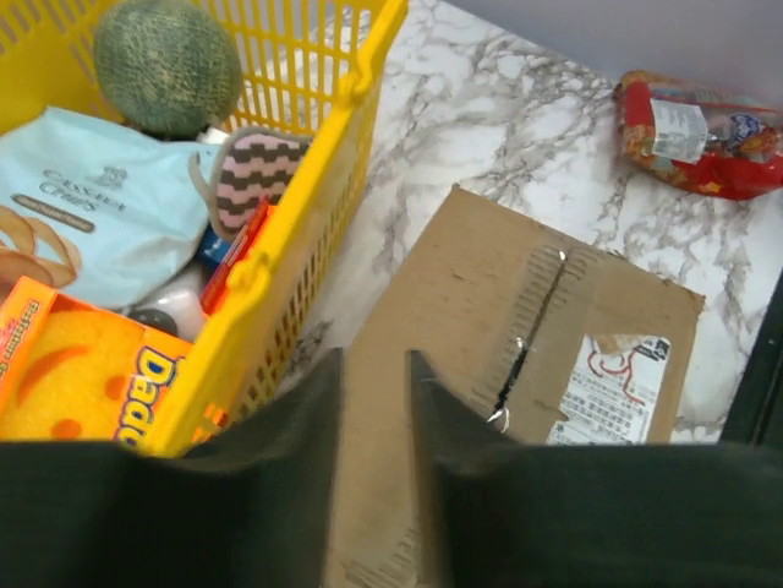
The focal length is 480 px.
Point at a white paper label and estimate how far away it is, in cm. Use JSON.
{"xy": [680, 123], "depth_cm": 57.1}
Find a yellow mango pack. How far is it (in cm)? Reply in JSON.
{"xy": [88, 373], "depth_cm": 27.3}
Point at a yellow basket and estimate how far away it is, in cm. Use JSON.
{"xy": [295, 55], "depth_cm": 45.8}
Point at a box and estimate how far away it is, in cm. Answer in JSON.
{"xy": [447, 306], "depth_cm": 29.8}
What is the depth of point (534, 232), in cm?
32.8
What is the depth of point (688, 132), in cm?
56.3
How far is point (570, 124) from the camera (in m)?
0.653
